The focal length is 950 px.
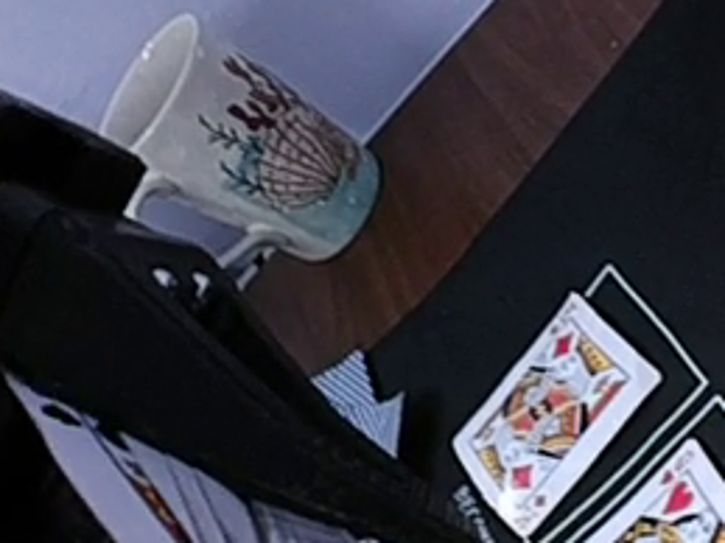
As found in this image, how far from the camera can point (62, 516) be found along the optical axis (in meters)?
0.135

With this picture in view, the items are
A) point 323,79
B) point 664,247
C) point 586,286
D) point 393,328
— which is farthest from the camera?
point 323,79

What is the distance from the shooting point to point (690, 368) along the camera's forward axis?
0.328m

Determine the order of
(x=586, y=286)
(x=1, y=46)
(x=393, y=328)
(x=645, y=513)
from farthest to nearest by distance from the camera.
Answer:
(x=1, y=46)
(x=393, y=328)
(x=586, y=286)
(x=645, y=513)

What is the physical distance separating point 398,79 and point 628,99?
0.240 m

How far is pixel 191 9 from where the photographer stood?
22.31 inches

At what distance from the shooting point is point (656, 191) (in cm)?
37.2

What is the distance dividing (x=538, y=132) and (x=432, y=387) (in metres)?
0.133

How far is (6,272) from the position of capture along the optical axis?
0.126m

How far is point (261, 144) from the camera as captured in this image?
488 millimetres

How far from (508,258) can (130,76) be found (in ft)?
0.808

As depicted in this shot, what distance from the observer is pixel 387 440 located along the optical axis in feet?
1.374

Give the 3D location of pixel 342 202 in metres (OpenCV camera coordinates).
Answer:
(-0.011, -0.038, 0.527)

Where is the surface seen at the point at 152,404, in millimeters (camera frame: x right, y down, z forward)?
(-28, 17, 123)

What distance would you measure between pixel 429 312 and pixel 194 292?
0.301 metres

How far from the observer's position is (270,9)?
1.894ft

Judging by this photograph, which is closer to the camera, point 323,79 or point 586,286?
point 586,286

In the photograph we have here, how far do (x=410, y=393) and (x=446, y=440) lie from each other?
3.6 centimetres

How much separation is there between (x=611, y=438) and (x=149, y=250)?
0.796 ft

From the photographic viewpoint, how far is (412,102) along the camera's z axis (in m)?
0.552

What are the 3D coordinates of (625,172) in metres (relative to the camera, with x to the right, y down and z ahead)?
(0.111, -0.042, 0.390)

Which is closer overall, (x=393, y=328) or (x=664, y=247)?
(x=664, y=247)

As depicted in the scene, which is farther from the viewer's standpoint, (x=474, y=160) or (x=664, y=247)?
(x=474, y=160)
